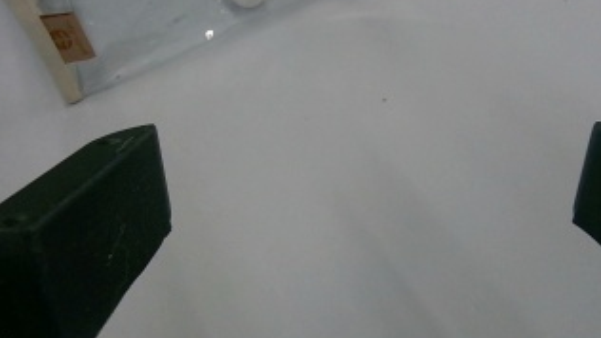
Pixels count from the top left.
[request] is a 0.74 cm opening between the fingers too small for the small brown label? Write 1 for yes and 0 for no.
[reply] 1
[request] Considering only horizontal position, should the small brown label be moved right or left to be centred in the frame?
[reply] right
